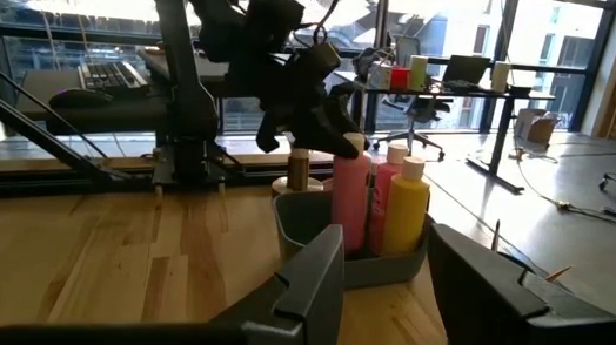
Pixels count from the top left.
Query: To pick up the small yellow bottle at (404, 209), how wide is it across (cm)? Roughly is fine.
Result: 5 cm
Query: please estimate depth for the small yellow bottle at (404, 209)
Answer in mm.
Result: 471 mm
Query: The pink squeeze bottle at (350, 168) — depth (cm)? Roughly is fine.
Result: 50 cm
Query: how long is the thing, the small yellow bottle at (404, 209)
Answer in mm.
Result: 128 mm
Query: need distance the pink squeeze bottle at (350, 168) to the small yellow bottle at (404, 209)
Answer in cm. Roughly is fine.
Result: 9 cm
